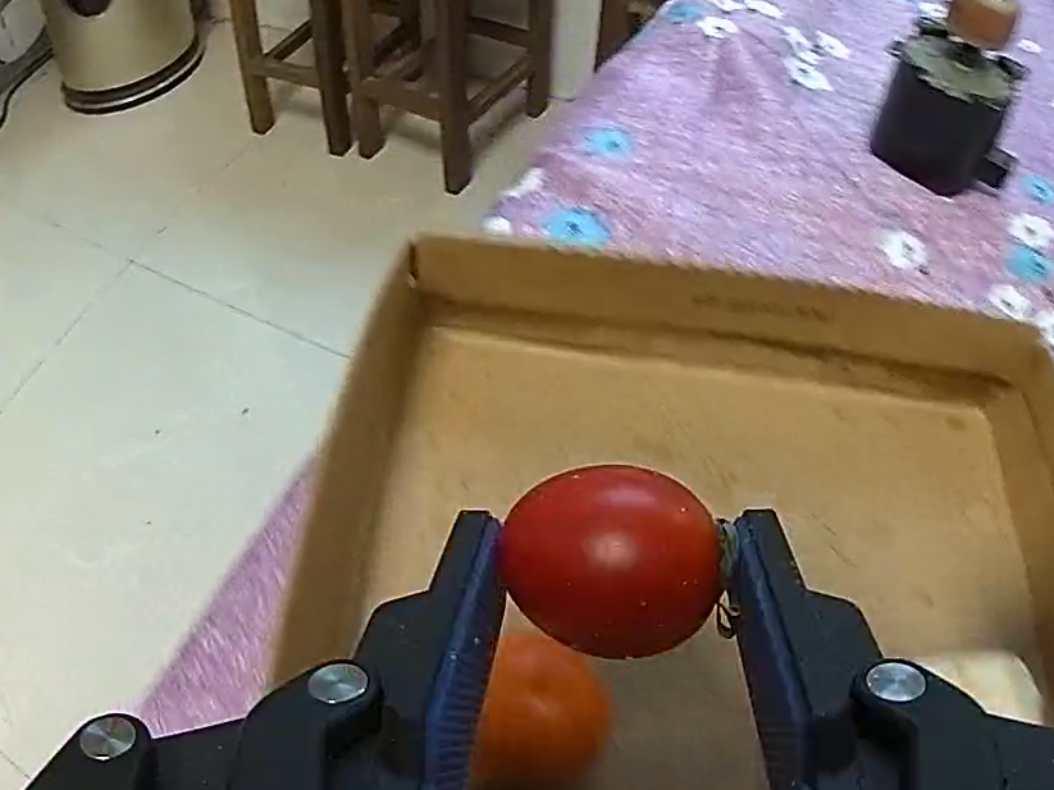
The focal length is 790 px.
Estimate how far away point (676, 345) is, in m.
0.235
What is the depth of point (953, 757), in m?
0.065
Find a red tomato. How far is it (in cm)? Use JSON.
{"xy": [614, 555], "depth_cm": 10.5}
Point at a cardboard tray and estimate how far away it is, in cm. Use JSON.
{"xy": [912, 446], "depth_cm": 23.7}
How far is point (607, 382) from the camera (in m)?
0.230
